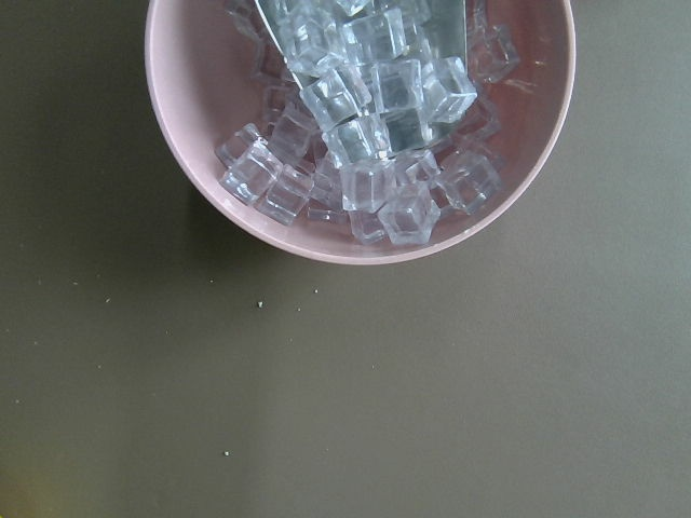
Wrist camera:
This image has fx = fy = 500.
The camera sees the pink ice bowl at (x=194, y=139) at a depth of 9.8 in.
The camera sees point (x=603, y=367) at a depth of 13.0 in.
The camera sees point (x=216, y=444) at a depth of 12.8 in.
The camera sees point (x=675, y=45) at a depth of 13.0 in.
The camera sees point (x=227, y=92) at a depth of 11.4 in.
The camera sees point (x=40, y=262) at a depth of 12.7 in.
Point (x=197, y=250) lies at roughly 12.8 in from the camera.
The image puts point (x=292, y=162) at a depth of 10.7 in.
